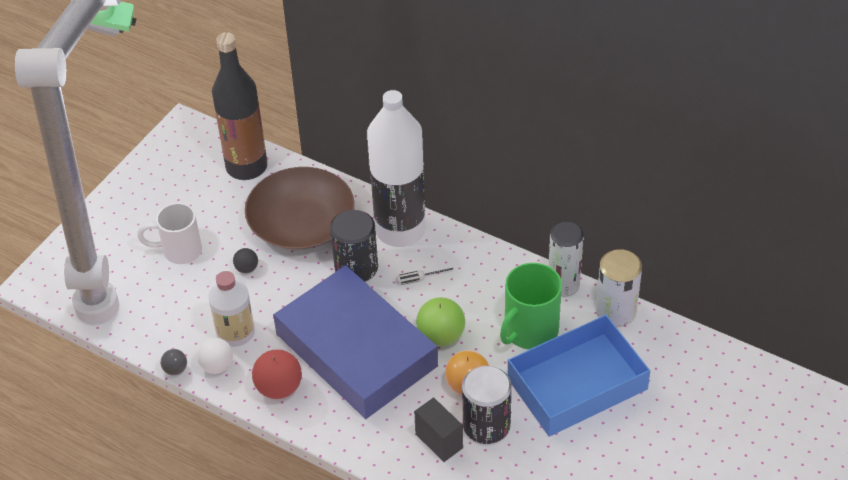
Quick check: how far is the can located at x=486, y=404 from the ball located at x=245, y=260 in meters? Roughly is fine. 0.5
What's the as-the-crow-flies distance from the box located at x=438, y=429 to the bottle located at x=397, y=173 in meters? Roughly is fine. 0.4
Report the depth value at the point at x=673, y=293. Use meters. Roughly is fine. 3.1
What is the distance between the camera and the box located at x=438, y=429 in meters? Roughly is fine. 2.3
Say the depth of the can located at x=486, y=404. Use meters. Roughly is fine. 2.3
